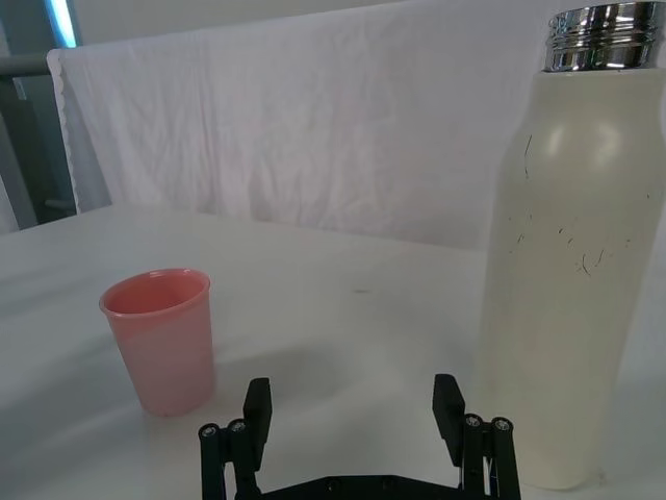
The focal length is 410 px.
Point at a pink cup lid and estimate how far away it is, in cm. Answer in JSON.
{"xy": [160, 339], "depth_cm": 24.9}
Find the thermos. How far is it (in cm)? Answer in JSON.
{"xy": [577, 251], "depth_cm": 16.2}
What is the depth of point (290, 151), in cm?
68.3
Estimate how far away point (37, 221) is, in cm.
136.4
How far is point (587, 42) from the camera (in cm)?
14.9
